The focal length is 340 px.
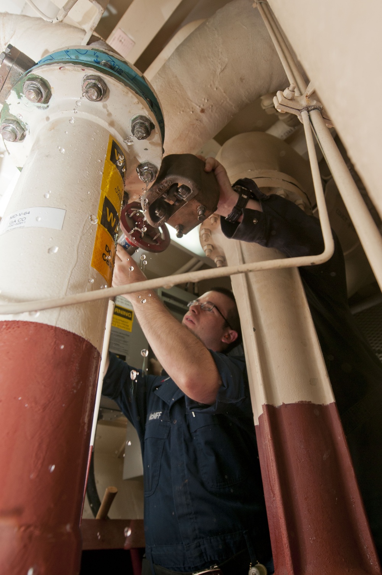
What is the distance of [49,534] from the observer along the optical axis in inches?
12.7

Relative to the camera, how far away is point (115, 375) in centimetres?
143

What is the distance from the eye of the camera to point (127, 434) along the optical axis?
1.61m

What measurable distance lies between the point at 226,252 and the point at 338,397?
1.90 feet

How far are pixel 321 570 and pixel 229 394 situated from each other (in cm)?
46

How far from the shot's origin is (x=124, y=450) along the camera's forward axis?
171cm

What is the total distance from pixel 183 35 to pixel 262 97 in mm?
358

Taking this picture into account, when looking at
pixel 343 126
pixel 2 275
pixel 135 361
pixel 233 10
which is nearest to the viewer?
pixel 343 126

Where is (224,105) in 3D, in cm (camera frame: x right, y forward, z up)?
(12, 116, 63)

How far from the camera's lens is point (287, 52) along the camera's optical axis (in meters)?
0.73

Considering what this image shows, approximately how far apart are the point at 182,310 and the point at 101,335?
157 centimetres

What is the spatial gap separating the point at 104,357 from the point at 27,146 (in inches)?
18.7

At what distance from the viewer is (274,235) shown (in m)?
1.00

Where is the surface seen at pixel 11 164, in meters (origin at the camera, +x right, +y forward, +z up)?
(-0.70, 1.31, 0.48)

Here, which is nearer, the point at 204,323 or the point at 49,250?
the point at 49,250

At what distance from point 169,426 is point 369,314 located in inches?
47.7

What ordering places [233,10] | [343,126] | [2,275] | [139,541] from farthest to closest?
[139,541], [233,10], [2,275], [343,126]

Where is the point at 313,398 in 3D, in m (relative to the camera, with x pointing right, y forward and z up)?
(0.28, 0.79, -0.26)

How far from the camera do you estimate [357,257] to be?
5.21ft

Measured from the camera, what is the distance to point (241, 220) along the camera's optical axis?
101 cm

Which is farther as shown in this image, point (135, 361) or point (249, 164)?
point (135, 361)

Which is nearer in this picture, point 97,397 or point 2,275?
point 2,275

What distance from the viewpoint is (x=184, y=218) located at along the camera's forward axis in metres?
0.98
